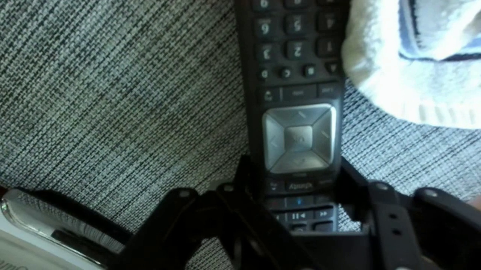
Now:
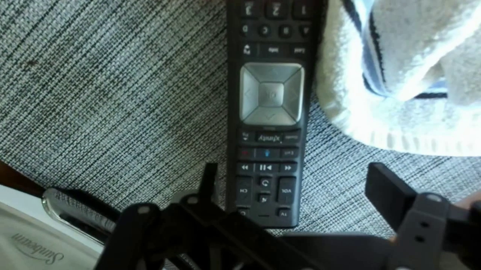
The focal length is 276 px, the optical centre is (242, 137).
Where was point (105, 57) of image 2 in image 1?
[67, 25]
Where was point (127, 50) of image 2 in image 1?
[93, 15]
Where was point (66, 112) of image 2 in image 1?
[26, 97]
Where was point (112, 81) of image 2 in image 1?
[79, 56]
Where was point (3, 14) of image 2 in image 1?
out of view
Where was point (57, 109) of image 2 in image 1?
[14, 93]
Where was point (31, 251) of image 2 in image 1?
out of view
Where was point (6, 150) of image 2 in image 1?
out of view
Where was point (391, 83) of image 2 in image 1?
[427, 33]
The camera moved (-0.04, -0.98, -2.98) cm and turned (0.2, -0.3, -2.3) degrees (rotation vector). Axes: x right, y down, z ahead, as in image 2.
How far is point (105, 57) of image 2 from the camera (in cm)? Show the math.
Match in image 1: (67, 25)
Lens distortion: small
Corrected for the turn = (67, 25) rotated by (-0.2, 0.3, 2.3) degrees = (74, 20)
Shift in y = 20 − 57 = -37 px
Pixels from centre = 20 − 137 = -117 px
Depth = (focal length × move down − pixels from centre × move ahead) / shift = (276 × (-0.98) − (-117) × (-2.98)) / (-37) = (-270.48 − 348.66) / (-37) = -619.14 / (-37) = 16.7 cm
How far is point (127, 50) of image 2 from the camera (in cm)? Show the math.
Match in image 1: (93, 15)
Lens distortion: small
Corrected for the turn = (93, 15) rotated by (-0.2, 0.3, 2.3) degrees = (100, 11)
Shift in y = 11 − 50 = -39 px
Pixels from centre = 11 − 137 = -126 px
Depth = (focal length × move down − pixels from centre × move ahead) / shift = (276 × (-0.98) − (-126) × (-2.98)) / (-39) = (-270.48 − 375.48) / (-39) = -645.96 / (-39) = 16.6 cm
